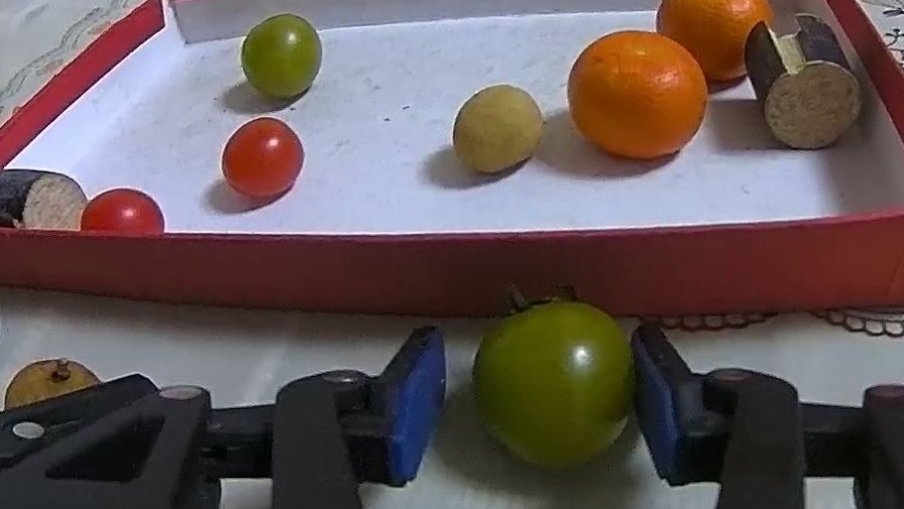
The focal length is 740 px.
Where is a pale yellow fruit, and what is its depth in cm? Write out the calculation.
Position in the image: (497, 132)
Endpoints: (454, 150), (538, 108)
Apparent size = √((538 − 454)² + (150 − 108)²) = 94 px
True size ≈ 2.9 cm
Depth = focal length × true size ÷ apparent size = 740 × 2.9 ÷ 94 = 22.8 cm
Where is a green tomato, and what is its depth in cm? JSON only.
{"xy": [551, 369], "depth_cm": 12.4}
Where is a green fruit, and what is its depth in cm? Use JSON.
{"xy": [282, 52], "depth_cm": 27.8}
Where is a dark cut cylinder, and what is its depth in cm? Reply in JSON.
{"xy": [810, 96], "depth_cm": 21.9}
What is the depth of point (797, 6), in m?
0.309
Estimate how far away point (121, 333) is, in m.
0.189
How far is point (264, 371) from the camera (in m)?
0.177
